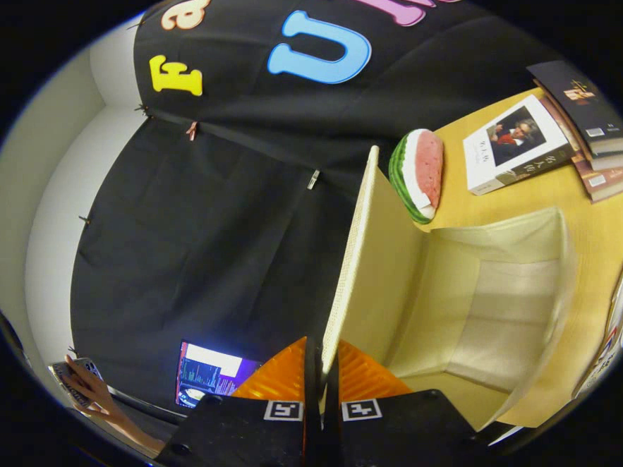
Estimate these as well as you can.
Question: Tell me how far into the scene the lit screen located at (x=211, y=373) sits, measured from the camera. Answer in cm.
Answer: about 72.1cm

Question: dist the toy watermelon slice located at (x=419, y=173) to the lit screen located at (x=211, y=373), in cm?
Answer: about 109.5cm

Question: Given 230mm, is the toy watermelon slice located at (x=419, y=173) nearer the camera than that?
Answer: no

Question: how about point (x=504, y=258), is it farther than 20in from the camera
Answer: no

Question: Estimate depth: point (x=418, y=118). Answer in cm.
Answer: about 63.0cm

